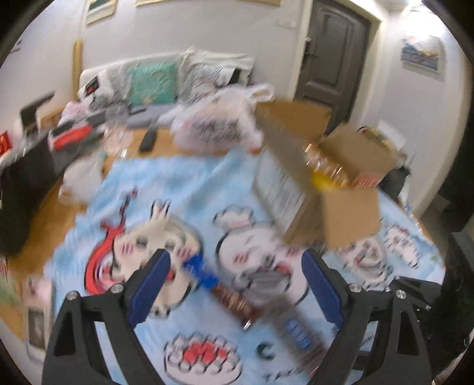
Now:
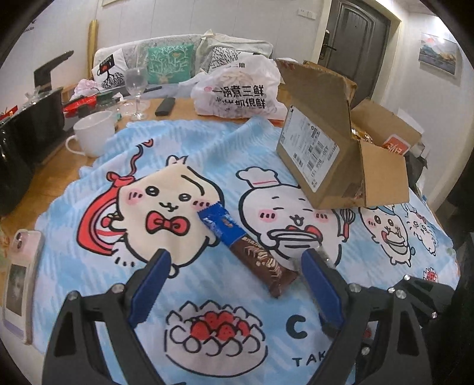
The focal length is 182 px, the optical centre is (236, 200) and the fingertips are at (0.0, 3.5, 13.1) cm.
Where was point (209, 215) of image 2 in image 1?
[191, 262]
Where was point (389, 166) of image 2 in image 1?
[355, 205]
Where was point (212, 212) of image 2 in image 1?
[193, 260]
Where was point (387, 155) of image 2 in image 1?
[353, 196]
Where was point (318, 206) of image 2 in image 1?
[290, 242]
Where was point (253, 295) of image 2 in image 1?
[229, 328]
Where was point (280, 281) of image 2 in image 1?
[250, 316]
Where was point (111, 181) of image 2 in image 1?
[105, 230]
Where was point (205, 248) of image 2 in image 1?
[189, 292]
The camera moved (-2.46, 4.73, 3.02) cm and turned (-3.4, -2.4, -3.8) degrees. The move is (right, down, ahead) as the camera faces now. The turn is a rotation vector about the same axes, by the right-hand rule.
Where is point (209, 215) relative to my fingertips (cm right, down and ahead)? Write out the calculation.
In image 1: (191, 262)
Lens distortion: too large to triangulate
Estimated depth ≈ 18.9 cm
Right of the camera = (x − centre x) × depth ÷ focal length = (209 − 236) × 18.9 ÷ 182 = -2.8 cm
Down from the camera = (y − centre y) × depth ÷ focal length = (215 − 200) × 18.9 ÷ 182 = 1.6 cm
From the fingertips = (right, down, depth) − fingertips = (-2.8, 1.6, 18.9) − (0.0, 3.5, 13.1) = (-2.8, -1.9, 5.8) cm
Between the fingers? no
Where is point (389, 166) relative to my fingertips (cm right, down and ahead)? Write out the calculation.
In image 1: (355, 205)
Lens distortion: too large to triangulate
Estimated depth ≈ 16.3 cm
Right of the camera ≈ 18.9 cm
Down from the camera ≈ -4.2 cm
From the fingertips = (right, down, depth) − fingertips = (18.9, -4.2, 16.3) − (0.0, 3.5, 13.1) = (18.9, -7.7, 3.2) cm
Between the fingers? no
